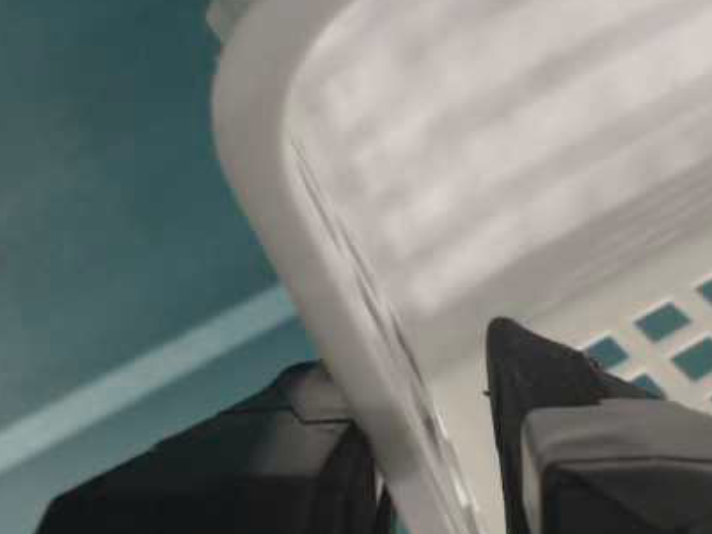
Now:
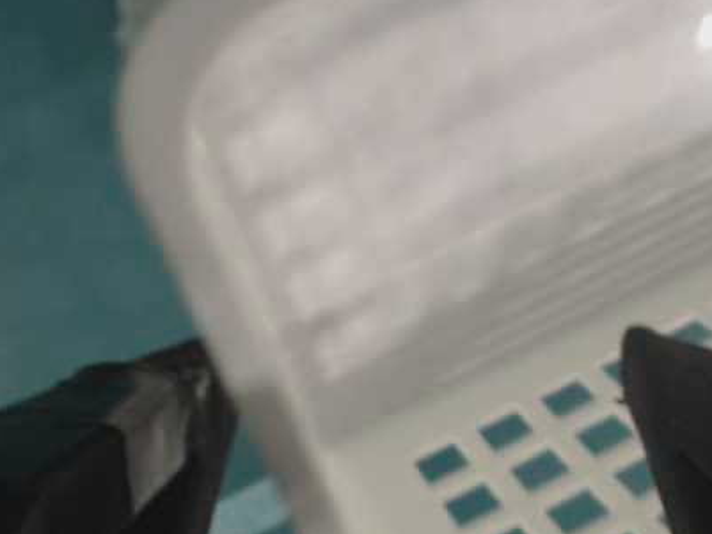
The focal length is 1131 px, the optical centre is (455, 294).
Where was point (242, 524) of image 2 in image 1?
[277, 318]
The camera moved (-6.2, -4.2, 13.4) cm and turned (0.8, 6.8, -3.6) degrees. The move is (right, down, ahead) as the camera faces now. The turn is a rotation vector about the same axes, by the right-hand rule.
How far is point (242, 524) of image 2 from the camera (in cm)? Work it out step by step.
Same point in image 1: (277, 318)
Lens distortion: small
With the camera's turn undone = (277, 318) rotated by (-0.8, -6.8, 3.6) degrees = (134, 319)
Disparity in y = 319 - 524 = -205 px
Pixels from centre = 319 - 294 = 25 px
Depth = (focal length * move down - pixels from centre * move ahead) / disparity = (1131 * (-4.2) - 25 * 13.4) / (-205) = (-4750.2 - 335) / (-205) = -5085.2 / (-205) = 24.8 cm
